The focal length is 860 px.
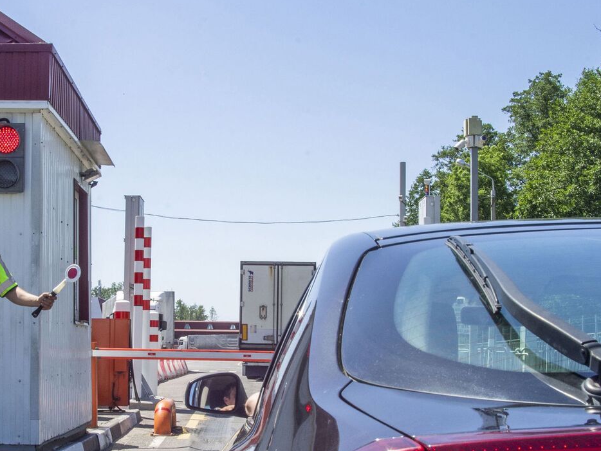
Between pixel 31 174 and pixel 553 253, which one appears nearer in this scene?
pixel 553 253

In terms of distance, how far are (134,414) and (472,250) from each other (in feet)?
33.0

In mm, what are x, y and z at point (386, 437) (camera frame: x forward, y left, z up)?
(1291, -129, -318)

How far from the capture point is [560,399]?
4.45ft

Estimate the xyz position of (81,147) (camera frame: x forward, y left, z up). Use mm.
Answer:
(9421, 2409, 856)

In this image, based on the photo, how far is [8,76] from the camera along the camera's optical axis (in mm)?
7442

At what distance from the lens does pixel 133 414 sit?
1131cm

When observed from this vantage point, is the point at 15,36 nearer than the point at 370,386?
No

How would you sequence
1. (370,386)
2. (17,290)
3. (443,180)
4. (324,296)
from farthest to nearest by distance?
(443,180), (17,290), (324,296), (370,386)

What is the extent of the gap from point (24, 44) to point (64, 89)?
875 mm

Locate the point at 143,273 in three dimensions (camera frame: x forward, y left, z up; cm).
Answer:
(1296, 238, -72)

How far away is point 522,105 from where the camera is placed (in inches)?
2661

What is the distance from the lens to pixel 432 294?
1.83 meters

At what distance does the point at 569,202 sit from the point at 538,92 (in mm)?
34419

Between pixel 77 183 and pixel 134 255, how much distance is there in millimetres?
3840

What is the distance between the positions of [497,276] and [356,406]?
1.67 feet

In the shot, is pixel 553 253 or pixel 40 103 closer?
pixel 553 253

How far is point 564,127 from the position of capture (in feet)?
111

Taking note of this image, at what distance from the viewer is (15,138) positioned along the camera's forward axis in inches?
291

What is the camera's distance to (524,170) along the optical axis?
133 feet

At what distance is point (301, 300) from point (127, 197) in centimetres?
1149

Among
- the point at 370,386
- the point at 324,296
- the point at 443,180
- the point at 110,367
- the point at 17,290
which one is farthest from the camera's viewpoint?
the point at 443,180

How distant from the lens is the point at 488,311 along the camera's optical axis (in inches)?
66.7
